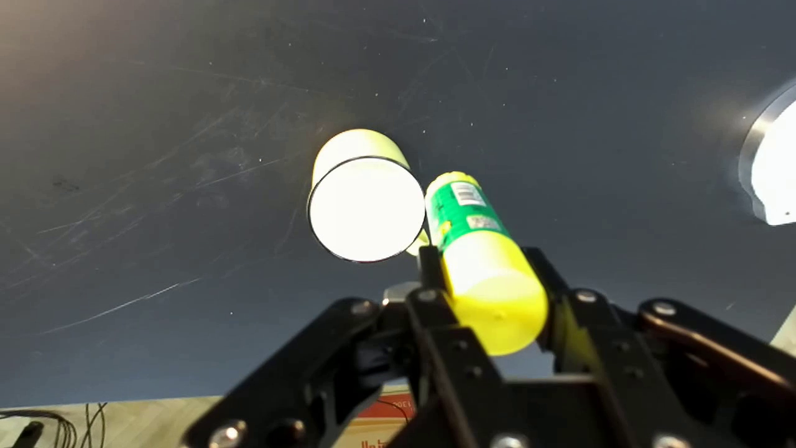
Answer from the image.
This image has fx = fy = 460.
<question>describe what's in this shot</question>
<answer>A black robot gripper holds a yellow and green glue stick next to a white mug with a dark rim on a scratched dark tabletop.</answer>
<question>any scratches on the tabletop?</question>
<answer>Yes, several light ones.</answer>
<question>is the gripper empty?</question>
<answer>No, it's holding something.</answer>
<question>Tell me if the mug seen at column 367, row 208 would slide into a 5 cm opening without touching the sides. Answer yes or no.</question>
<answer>no</answer>
